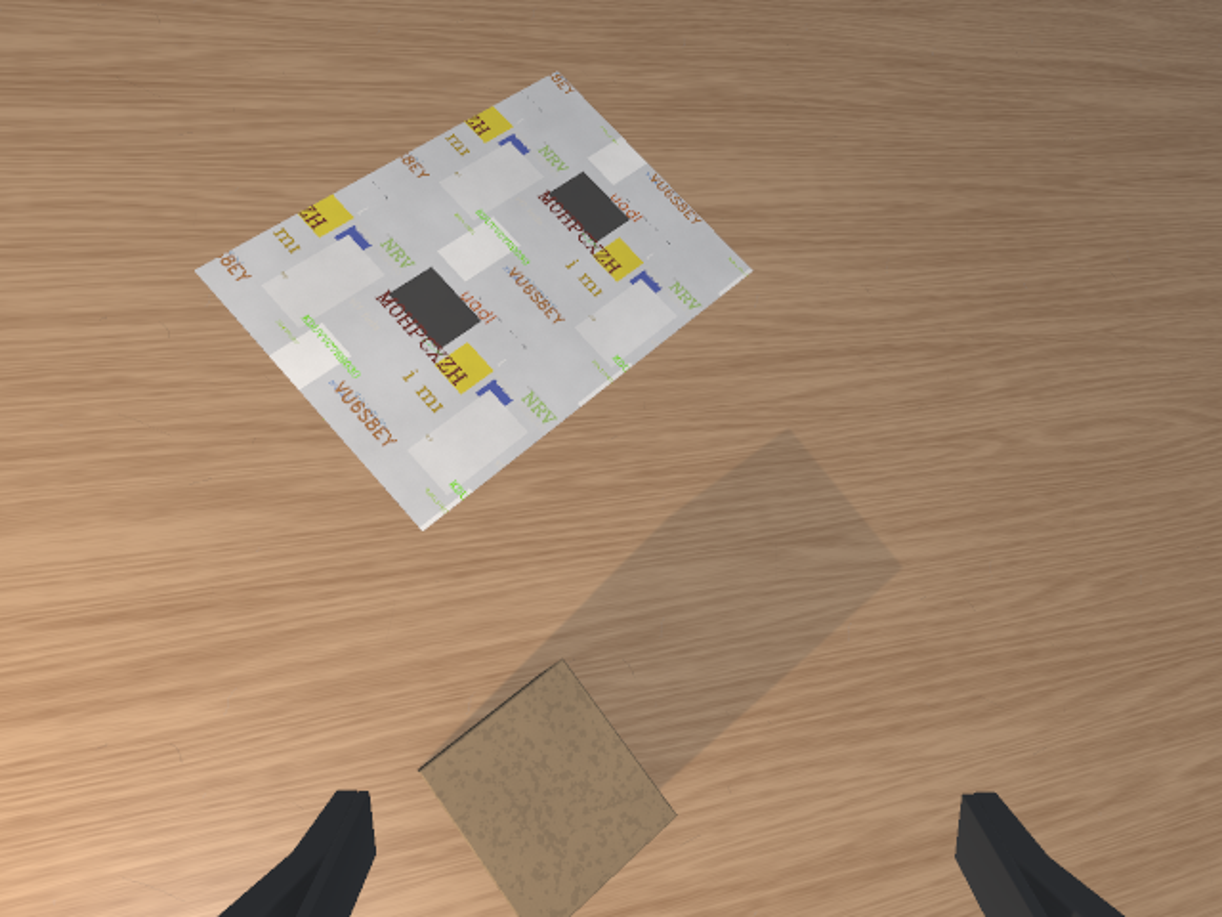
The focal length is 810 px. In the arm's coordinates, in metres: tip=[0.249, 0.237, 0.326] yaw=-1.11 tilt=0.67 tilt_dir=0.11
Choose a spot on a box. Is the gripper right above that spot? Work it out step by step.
Box: pixel (548, 795)
Going straight down, the gripper lands at: (514, 785)
Gap right in the picture ≈ 0.016 m
Gap up in the picture ≈ -0.004 m
Picture right, in the arm's axes = (cos(yaw), sin(yaw)) = (cos(-1.11), sin(-1.11)) = (0.445, -0.896)
Picture up, in the arm's axes = (-sin(yaw), cos(yaw)) = (0.896, 0.445)
Move = gap right · picture right + gap up · picture up = 0.016 · (0.445, -0.896) + (-0.004) · (0.896, 0.445) = (0.004, -0.016) m
Target = tip + move = (0.249, 0.237) + (0.004, -0.016) = (0.253, 0.221) m
Distance to move = √(0.004² + (-0.016)²) = 0.016 m
Lined up (within 0.02 m)? 0.016 < 0.02, so yes
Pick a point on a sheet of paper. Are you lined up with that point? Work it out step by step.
Sheet of paper: pixel (476, 291)
Going straight down, the gripper lands at: (514, 785)
Gap right in the picture ≈ -0.029 m
Gap up in the picture ≈ 0.293 m
Picture right, in the arm's axes = (cos(yaw), sin(yaw)) = (cos(-1.11), sin(-1.11)) = (0.445, -0.896)
Picture up, in the arm's axes = (-sin(yaw), cos(yaw)) = (0.896, 0.445)
Move = gap right · picture right + gap up · picture up = -0.029 · (0.445, -0.896) + 0.293 · (0.896, 0.445) = (0.250, 0.156) m
Target = tip + move = (0.249, 0.237) + (0.250, 0.156) = (0.499, 0.393) m
Distance to move = √(0.250² + 0.156²) = 0.295 m
Lined up (within 0.02 m)? 0.295 ≥ 0.02, so no
